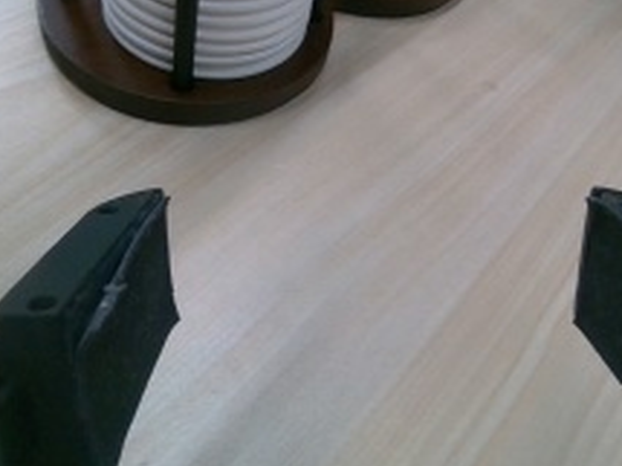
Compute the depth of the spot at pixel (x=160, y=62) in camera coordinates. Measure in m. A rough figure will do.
0.20 meters.
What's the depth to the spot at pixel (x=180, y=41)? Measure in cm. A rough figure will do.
18 centimeters.
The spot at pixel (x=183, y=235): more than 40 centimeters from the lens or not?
No.
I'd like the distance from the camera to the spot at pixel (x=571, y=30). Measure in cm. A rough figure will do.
28 centimeters.
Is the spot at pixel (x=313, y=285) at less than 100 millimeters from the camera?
No.
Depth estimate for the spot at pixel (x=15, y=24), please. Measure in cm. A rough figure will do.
22 centimeters.
